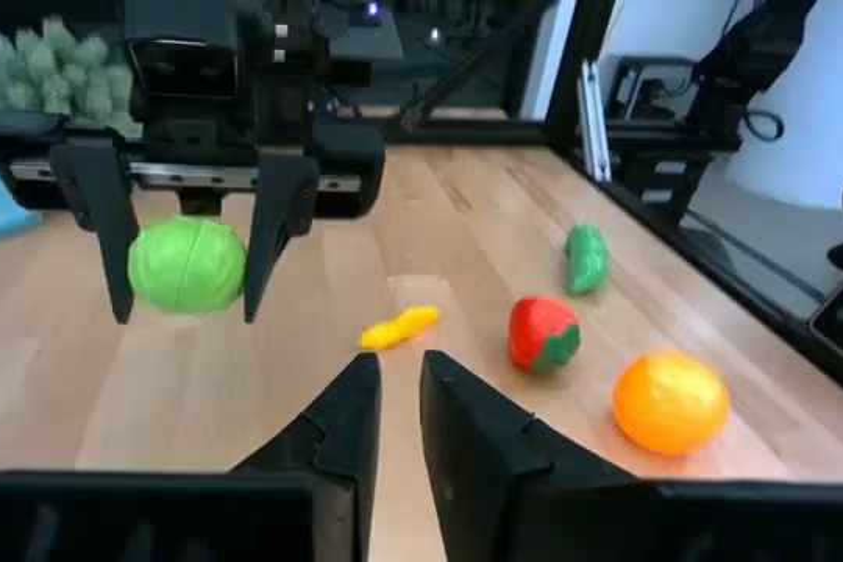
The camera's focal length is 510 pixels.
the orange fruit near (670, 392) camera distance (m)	0.26
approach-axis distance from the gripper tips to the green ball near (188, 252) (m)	0.11
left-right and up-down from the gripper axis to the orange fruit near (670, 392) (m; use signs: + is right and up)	[0.15, -0.08]
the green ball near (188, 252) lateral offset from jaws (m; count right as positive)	-0.08
